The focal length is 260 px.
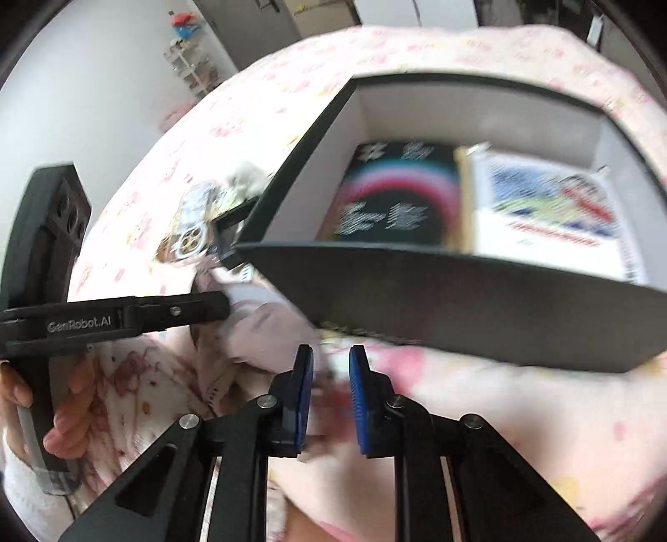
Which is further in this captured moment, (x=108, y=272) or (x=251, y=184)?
(x=108, y=272)

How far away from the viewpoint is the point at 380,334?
5.65 inches

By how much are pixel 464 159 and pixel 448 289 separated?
147mm

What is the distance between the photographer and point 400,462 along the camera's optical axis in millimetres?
53

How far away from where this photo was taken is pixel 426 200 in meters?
0.159

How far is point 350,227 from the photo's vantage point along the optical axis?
0.549ft

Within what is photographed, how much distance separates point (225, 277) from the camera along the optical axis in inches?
9.02

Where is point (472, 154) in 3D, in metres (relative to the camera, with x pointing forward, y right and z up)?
(0.170, 0.119, 0.109)

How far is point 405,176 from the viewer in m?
0.174

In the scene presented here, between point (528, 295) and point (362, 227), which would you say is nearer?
point (528, 295)

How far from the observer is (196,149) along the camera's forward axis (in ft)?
1.346

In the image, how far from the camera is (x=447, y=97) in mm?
169

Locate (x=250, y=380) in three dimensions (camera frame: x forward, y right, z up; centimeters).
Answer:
(15.7, -5.3, -6.2)

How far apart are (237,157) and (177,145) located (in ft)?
1.075

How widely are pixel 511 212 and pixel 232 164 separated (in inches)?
14.12

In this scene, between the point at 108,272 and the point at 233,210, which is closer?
the point at 233,210

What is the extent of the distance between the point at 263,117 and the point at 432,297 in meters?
0.458
